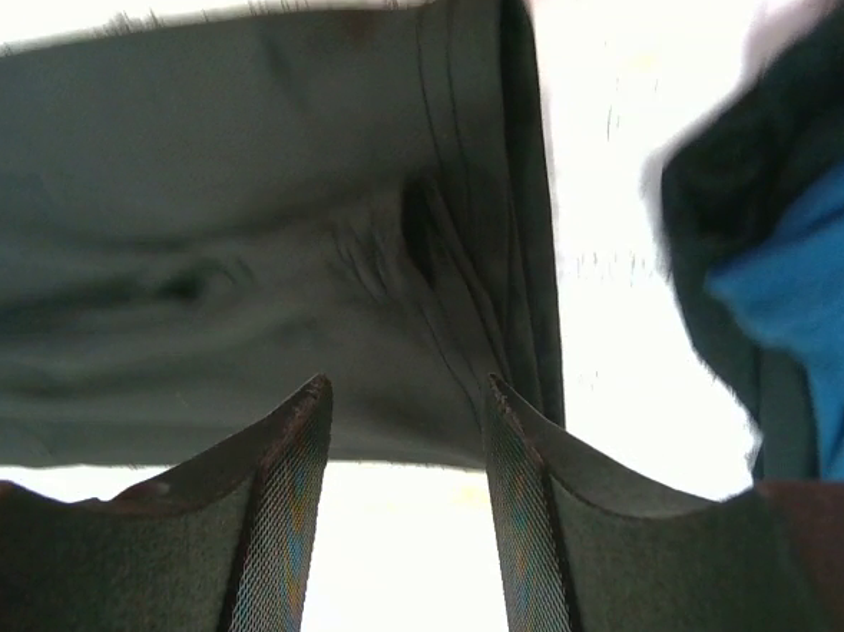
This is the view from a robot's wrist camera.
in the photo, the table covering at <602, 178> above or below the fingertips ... above
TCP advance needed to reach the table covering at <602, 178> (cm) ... 4.6
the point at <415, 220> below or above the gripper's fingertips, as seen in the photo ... above
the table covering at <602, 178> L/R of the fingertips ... right
